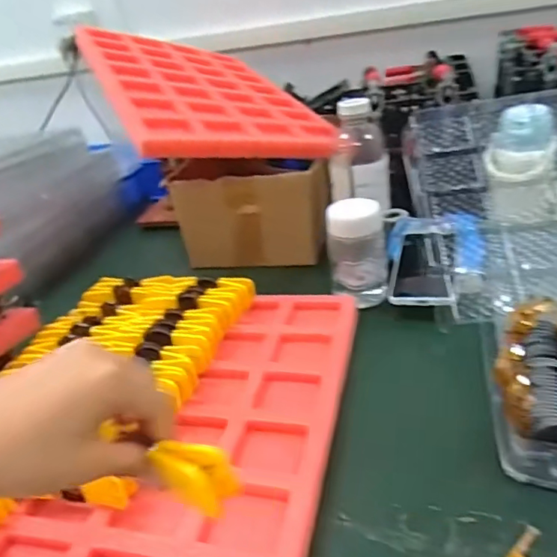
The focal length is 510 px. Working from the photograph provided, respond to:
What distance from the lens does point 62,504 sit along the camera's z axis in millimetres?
437

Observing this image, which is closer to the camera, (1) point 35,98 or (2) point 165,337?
(2) point 165,337

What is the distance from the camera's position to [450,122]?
68.5 centimetres

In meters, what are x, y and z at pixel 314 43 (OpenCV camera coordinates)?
(0.080, -0.515, 1.126)

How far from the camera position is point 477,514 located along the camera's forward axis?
396 mm

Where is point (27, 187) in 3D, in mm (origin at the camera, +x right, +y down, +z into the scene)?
(-422, -153, 863)

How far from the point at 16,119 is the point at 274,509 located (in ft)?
5.497

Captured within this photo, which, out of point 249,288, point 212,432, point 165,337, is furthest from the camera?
point 249,288

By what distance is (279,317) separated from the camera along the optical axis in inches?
25.21

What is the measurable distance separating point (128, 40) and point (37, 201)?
1.181 ft

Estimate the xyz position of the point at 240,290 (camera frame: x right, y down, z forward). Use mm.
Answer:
(-47, 15, 638)

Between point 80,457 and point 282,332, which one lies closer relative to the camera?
point 80,457

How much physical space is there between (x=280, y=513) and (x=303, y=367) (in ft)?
0.565

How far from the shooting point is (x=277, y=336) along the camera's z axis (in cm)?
59.8

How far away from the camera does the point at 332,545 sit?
15.34 inches

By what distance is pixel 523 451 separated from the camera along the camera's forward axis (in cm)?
41.1

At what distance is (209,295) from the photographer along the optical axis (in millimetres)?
626

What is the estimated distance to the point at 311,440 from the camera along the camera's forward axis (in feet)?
1.491

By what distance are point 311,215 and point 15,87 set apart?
136.1 centimetres

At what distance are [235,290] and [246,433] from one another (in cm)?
20.7

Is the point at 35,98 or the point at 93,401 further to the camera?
the point at 35,98

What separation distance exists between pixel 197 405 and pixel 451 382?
26.8cm

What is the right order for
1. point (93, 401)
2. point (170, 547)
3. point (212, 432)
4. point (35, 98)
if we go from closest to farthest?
point (93, 401) → point (170, 547) → point (212, 432) → point (35, 98)
